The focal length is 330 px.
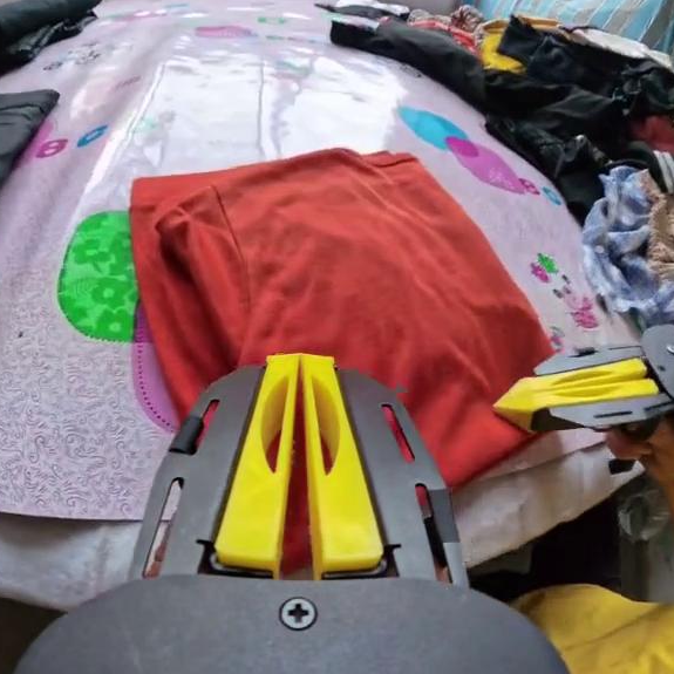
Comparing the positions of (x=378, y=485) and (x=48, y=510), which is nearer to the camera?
(x=378, y=485)

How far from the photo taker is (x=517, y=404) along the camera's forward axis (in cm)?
26.7

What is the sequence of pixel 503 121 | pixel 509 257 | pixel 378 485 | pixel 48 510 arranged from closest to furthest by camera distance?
pixel 378 485
pixel 48 510
pixel 509 257
pixel 503 121

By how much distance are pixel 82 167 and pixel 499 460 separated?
56.6 centimetres

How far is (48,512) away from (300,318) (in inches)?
9.33

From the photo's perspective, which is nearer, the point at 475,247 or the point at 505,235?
the point at 475,247

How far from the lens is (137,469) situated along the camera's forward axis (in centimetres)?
19.8

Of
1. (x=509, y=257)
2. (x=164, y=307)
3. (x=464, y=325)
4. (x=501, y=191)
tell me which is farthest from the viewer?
(x=501, y=191)

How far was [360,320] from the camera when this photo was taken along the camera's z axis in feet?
0.865

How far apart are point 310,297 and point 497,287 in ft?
0.660

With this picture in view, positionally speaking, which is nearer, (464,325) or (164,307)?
(164,307)

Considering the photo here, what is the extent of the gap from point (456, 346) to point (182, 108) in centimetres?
51.4

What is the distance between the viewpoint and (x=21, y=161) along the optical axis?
0.302 metres

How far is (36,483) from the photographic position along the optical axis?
150 mm

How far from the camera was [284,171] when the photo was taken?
33.2cm

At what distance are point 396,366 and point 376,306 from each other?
0.052 meters

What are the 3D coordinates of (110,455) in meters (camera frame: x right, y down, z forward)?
(-0.164, 0.085, 0.193)

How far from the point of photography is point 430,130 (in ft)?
1.884

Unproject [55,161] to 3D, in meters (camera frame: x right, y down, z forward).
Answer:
(-0.374, -0.258, 0.311)

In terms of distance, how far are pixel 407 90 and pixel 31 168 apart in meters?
0.776

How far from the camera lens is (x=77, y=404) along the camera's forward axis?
0.636 ft

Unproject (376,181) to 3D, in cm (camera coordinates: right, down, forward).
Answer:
(5.2, -18.7, 37.6)

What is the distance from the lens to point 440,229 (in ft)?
1.148
